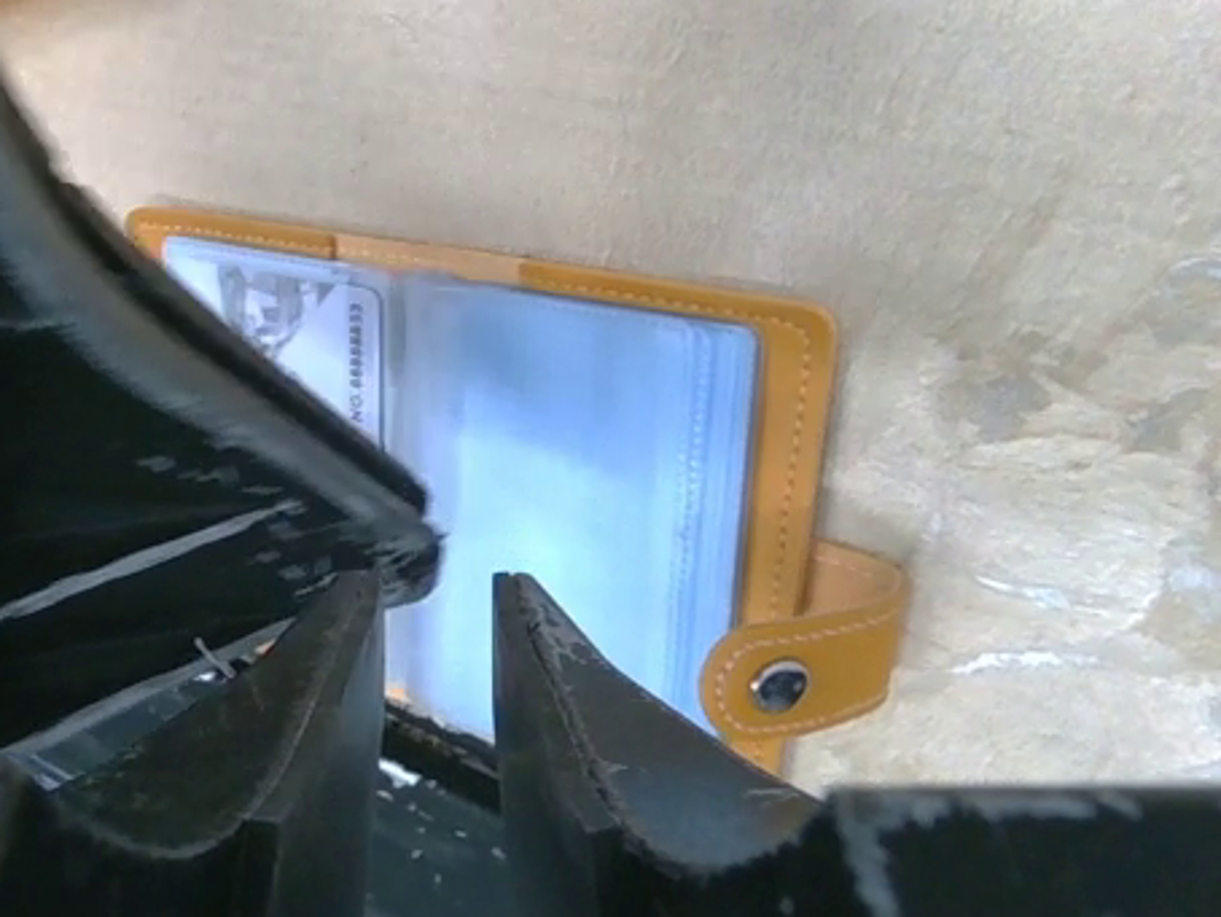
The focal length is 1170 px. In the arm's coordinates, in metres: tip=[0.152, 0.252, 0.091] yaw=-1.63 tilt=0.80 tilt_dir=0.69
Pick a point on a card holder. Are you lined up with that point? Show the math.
Card holder: at (595, 399)
Where the gripper would land, going straight down: (667, 466)
Gap right in the image ≈ -0.014 m
Gap up in the image ≈ 0.010 m
Image right, in the arm's axes = (cos(yaw), sin(yaw)) = (cos(-1.63), sin(-1.63)) = (-0.059, -0.998)
Image up, in the arm's axes = (-sin(yaw), cos(yaw)) = (0.998, -0.059)
Move = gap right * image right + gap up * image up = -0.014 * (-0.059, -0.998) + 0.010 * (0.998, -0.059) = (0.011, 0.013) m
Target = tip + move = (0.152, 0.252) + (0.011, 0.013) = (0.163, 0.265) m
Length of the move = sqrt(0.011^2 + 0.013^2) = 0.017 m
Lined up (within 0.02 m)? 0.017 < 0.02, so yes
